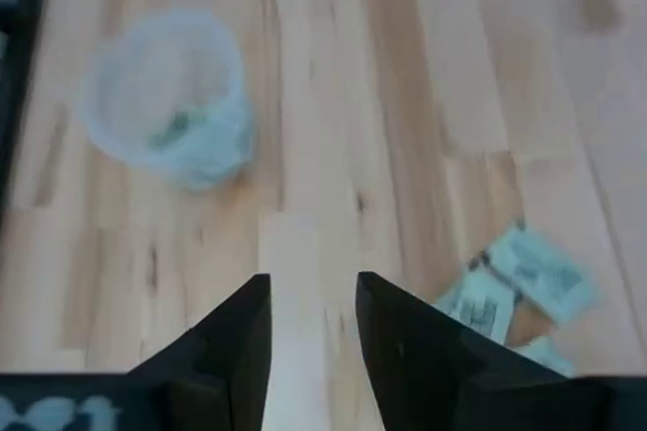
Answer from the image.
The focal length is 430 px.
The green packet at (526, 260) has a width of 0.03 m.
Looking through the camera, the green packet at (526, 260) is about 0.26 m away.
